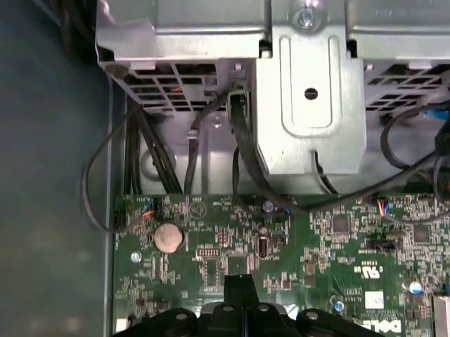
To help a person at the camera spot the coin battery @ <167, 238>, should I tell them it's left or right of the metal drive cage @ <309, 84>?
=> left
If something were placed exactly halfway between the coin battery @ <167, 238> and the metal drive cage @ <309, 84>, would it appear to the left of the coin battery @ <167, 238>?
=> no
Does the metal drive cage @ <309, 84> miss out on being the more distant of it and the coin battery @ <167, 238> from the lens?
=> yes
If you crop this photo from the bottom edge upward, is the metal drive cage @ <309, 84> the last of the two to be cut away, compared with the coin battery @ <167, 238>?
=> yes
